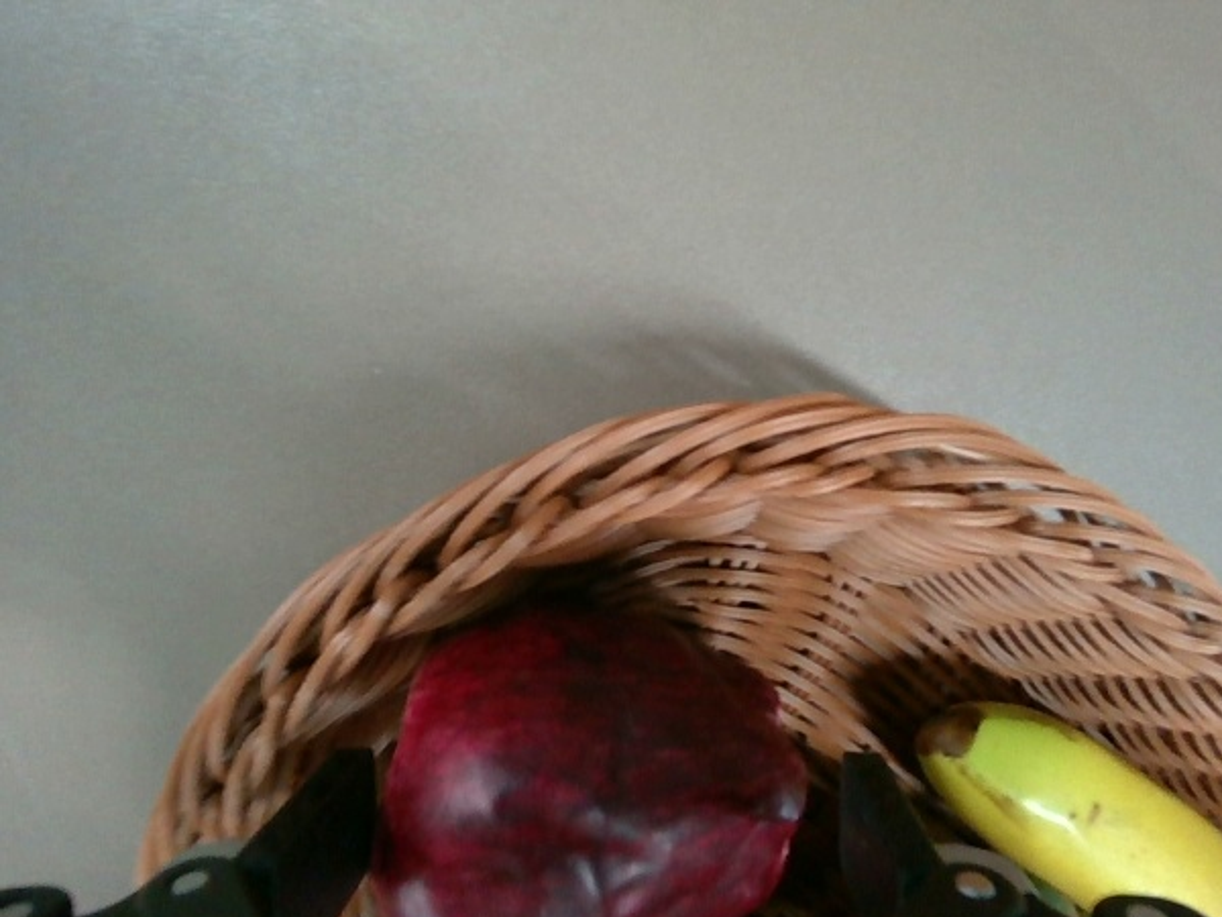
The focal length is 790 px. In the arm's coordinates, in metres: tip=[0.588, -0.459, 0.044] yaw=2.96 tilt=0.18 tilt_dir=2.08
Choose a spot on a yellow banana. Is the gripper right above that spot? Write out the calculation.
Yellow banana: at (1051, 799)
Spot straight below the gripper: (608, 796)
Offset right in the picture: about 0.099 m
Offset up in the picture: about -0.010 m
Picture right, in the arm's axes = (cos(yaw), sin(yaw)) = (cos(2.96), sin(2.96)) = (-0.984, 0.181)
Picture up, in the arm's axes = (-sin(yaw), cos(yaw)) = (-0.181, -0.984)
Move = offset right * picture right + offset up * picture up = 0.099 * (-0.984, 0.181) + (-0.010) * (-0.181, -0.984) = (-0.096, 0.028) m
Goal = tip + move = (0.588, -0.459) + (-0.096, 0.028) = (0.492, -0.431) m
Distance to move = sqrt((-0.096)^2 + 0.028^2) = 0.100 m
Lined up (within 0.02 m)? 0.100 >= 0.02, so no
